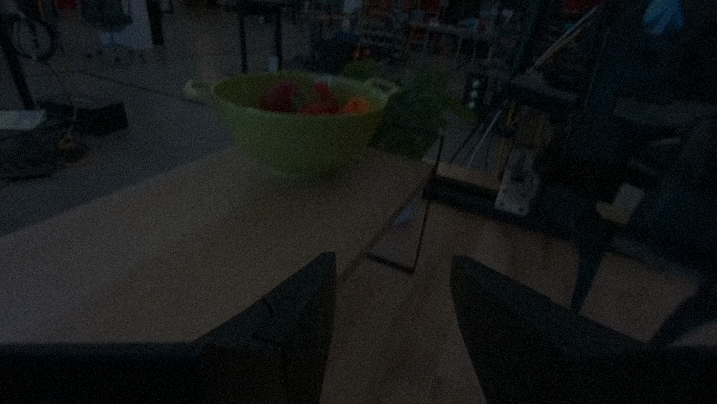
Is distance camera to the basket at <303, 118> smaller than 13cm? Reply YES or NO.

NO

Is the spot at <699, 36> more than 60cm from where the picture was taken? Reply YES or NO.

NO

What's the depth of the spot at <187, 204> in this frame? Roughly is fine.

27cm

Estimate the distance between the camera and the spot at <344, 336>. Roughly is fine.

36cm

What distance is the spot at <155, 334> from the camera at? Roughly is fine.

17cm

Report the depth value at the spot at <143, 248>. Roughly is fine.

23cm

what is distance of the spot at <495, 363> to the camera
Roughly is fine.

8cm

